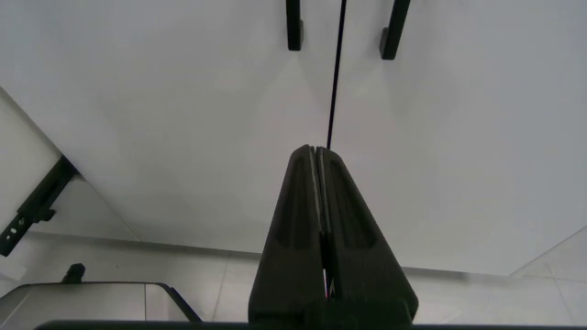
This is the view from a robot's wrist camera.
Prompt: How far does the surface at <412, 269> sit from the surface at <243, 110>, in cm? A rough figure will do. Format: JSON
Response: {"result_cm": 60}

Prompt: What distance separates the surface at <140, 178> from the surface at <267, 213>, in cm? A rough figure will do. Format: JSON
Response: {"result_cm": 21}

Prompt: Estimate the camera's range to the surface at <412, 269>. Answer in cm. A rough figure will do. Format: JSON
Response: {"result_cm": 72}

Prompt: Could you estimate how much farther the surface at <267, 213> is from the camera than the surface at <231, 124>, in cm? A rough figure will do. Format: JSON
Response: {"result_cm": 17}

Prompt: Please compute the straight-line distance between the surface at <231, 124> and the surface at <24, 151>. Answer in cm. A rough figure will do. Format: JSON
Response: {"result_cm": 33}

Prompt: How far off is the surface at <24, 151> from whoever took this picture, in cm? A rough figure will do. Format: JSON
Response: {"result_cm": 44}

